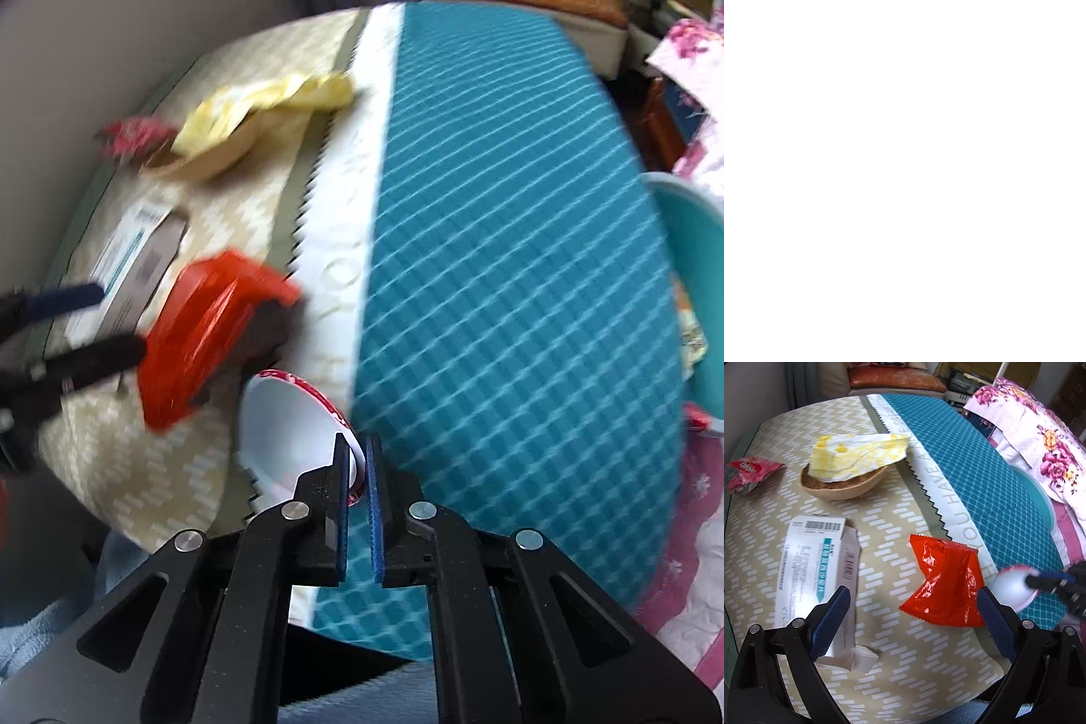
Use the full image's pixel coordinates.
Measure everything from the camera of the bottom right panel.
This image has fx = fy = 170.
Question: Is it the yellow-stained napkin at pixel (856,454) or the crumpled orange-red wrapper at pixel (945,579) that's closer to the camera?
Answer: The crumpled orange-red wrapper.

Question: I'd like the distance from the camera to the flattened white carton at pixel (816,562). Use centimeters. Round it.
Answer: Roughly 14 centimeters.

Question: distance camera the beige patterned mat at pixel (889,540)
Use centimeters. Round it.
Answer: Roughly 18 centimeters.

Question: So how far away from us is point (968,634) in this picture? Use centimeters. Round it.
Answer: Roughly 15 centimeters.

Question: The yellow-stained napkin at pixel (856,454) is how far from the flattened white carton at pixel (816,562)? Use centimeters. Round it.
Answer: Roughly 13 centimeters.

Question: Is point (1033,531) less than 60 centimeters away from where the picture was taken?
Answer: Yes.

